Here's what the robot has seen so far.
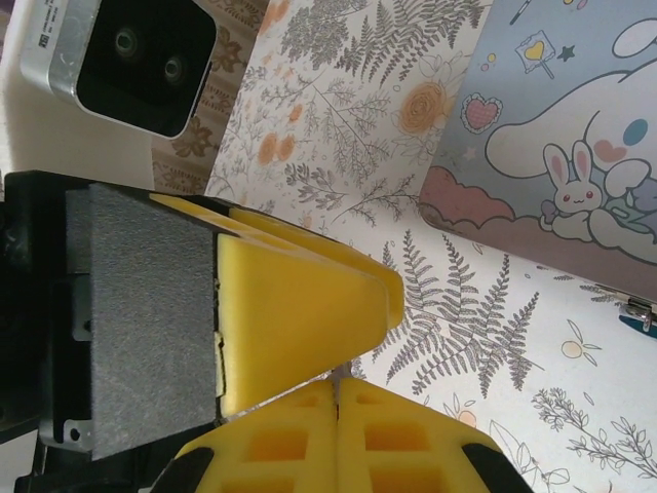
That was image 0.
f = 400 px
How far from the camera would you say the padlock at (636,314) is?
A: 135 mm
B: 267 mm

A: 135 mm

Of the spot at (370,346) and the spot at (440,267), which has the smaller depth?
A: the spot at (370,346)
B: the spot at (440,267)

A: the spot at (370,346)

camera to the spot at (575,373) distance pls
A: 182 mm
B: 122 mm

A: 182 mm

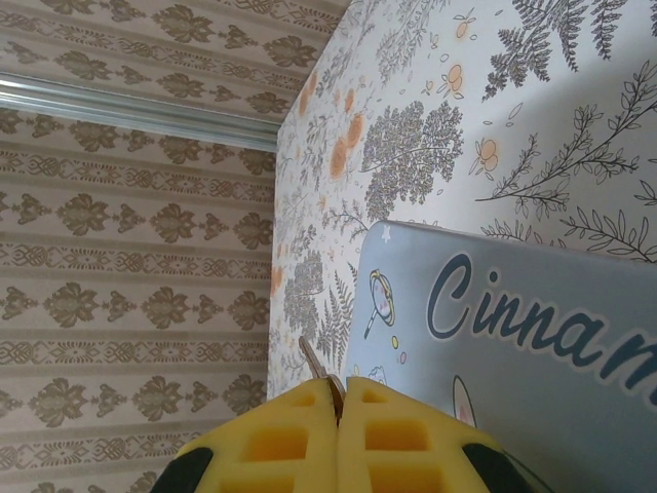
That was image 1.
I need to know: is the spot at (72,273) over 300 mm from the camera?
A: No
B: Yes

B: Yes

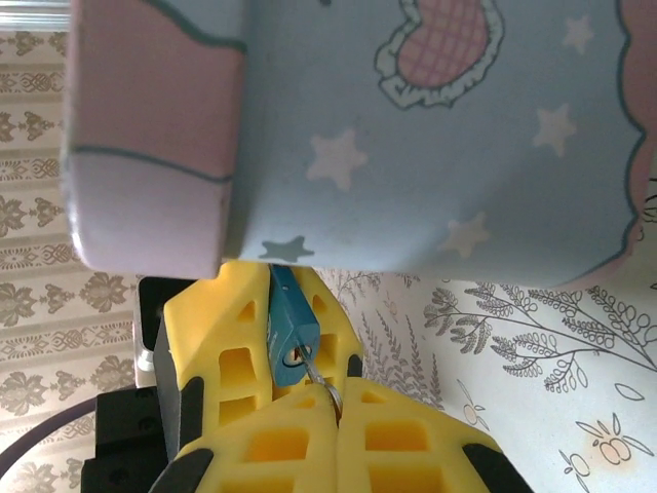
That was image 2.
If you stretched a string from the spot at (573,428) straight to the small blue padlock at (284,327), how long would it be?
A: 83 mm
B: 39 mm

A: 83 mm

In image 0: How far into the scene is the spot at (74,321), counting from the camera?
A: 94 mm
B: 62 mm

A: 94 mm

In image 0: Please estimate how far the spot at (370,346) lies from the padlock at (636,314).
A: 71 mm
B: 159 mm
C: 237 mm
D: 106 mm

D: 106 mm

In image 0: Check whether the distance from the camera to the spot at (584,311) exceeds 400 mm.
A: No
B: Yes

A: No

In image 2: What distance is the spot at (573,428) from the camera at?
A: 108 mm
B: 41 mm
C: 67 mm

A: 108 mm

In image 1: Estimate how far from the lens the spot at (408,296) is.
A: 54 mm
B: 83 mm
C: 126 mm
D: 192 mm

C: 126 mm

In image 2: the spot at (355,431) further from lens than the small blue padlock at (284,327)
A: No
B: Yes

A: No

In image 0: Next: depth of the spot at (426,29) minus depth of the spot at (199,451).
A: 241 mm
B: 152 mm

A: 241 mm

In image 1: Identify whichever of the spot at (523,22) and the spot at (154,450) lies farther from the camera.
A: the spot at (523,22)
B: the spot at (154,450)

B: the spot at (154,450)

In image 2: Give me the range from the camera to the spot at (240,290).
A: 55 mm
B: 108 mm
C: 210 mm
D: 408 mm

B: 108 mm

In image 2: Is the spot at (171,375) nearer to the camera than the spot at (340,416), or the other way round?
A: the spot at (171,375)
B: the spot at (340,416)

B: the spot at (340,416)

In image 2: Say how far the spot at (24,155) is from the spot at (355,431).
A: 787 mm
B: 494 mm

A: 787 mm

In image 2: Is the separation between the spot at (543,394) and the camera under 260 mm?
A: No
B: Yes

B: Yes

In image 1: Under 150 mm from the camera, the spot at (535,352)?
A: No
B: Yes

B: Yes

